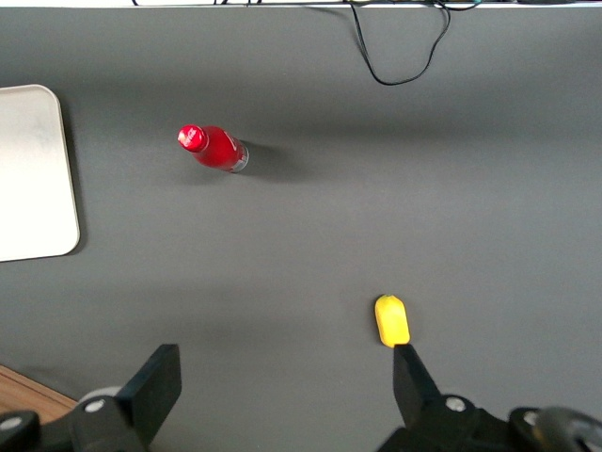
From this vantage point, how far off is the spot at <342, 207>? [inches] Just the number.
23.8
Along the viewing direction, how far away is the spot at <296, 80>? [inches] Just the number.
23.1
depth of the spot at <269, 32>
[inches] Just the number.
22.8
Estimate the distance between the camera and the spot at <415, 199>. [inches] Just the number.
23.8
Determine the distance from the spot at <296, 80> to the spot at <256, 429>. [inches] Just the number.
23.2
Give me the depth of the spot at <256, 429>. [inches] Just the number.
25.5
